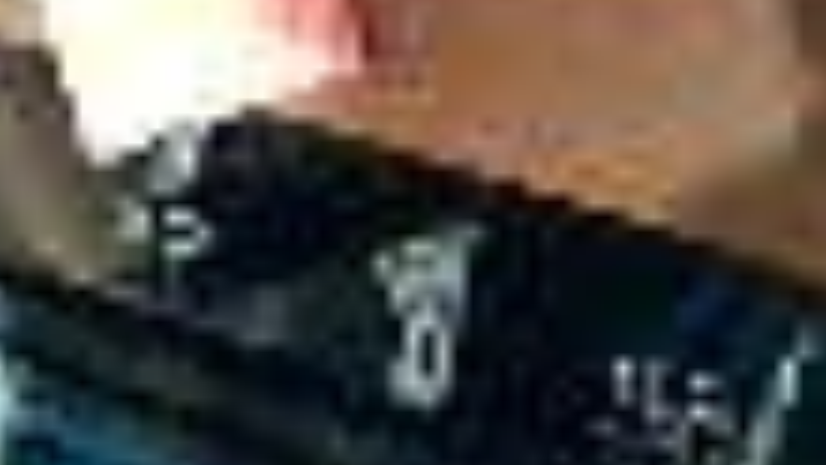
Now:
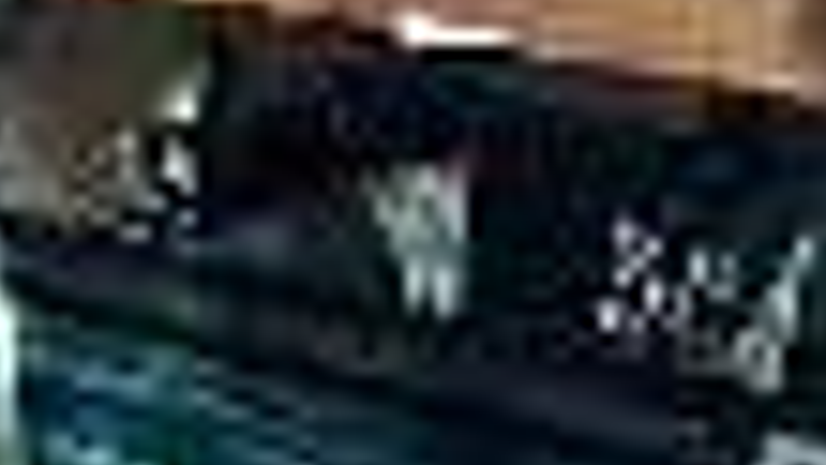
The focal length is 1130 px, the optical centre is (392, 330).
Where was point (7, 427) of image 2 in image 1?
out of view
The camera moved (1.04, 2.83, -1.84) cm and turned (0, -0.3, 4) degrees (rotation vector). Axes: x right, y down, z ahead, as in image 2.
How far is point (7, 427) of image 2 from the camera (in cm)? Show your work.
Same point in image 1: out of view, so can't triangulate
Estimated depth ≈ 53.0 cm
